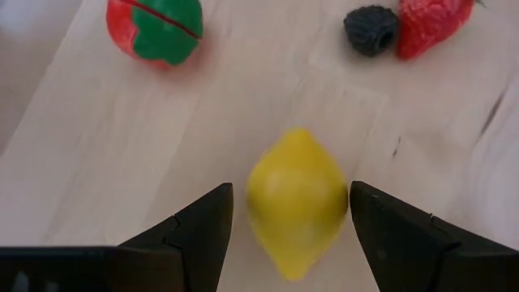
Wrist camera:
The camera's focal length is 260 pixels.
Q1. If the yellow lemon and the red strawberry at (431, 25) swapped places, would the yellow lemon end up farther left in the picture?
A1. no

Q2. If you read the image row by row starting at the top edge, which of the dark blackberry or the yellow lemon comes up first?
A2. the dark blackberry

Q3. Someone named the side of the red strawberry at (431, 25) that the yellow lemon is on and got it right. Which side did they name, left or right?
A3. left

Q4. As a diptych made by cutting this image in two, which panel omits the dark blackberry, left or right?
A4. left

Q5. If the robot turned its wrist camera as little as possible so that the dark blackberry just slipped out of view, would it turn left or right?
A5. left

Q6. If someone viewed this photo upside down, would the red strawberry at (431, 25) look higher than the yellow lemon to them?
A6. no

